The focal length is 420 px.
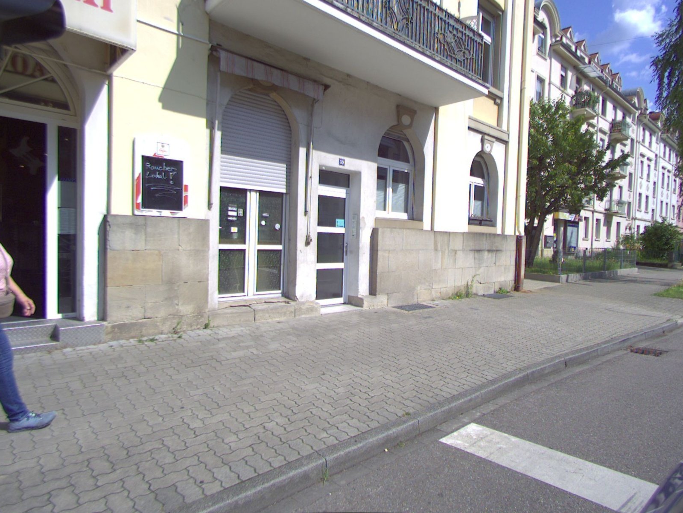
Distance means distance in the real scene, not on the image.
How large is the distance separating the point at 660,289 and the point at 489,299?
761 cm

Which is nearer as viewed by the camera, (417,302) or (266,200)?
(266,200)

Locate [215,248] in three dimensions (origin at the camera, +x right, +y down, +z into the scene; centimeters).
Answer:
(-179, -11, 610)

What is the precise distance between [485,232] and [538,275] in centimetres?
583

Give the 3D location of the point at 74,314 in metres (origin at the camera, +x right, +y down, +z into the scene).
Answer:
(-3.27, 0.69, 5.32)

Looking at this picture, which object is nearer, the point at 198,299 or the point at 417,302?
the point at 198,299

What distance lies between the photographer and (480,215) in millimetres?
10801

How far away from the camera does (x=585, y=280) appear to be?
15.0 m

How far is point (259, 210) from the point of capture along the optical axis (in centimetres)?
675

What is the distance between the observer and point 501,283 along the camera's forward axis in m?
11.3

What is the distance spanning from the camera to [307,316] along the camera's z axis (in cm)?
691

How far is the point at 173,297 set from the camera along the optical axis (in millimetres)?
5568

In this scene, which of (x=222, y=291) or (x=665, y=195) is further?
(x=665, y=195)

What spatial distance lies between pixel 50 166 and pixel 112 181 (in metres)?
0.70

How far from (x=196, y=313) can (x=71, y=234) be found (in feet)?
5.74

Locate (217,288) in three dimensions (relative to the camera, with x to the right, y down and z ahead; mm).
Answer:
(-1763, 446, 6129)

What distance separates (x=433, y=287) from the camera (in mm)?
9304

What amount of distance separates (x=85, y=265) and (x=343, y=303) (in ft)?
14.3

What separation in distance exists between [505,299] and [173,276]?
7.52 m

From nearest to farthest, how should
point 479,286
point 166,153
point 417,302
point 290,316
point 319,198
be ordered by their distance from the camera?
point 166,153, point 290,316, point 319,198, point 417,302, point 479,286

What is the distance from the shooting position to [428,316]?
7.54 metres

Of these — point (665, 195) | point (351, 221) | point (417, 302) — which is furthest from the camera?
point (665, 195)

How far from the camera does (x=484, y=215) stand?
1103 cm
